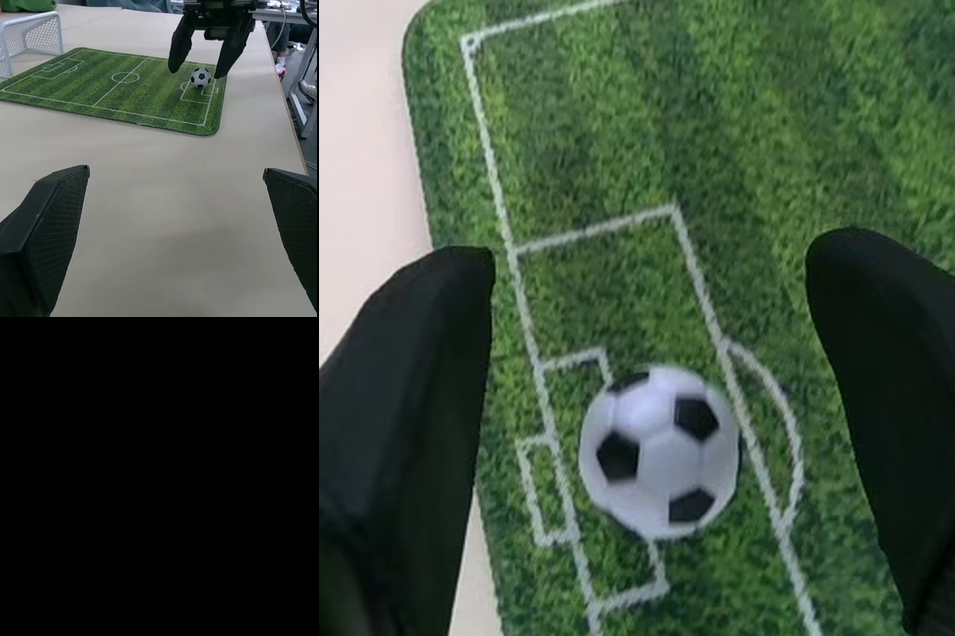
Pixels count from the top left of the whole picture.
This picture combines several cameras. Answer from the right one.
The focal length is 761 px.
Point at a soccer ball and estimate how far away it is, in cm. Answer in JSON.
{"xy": [658, 450], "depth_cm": 11.2}
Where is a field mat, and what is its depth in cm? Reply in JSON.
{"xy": [882, 91], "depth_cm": 15.3}
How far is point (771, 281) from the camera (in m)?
0.139
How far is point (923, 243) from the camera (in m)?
0.138
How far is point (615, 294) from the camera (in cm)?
14.2
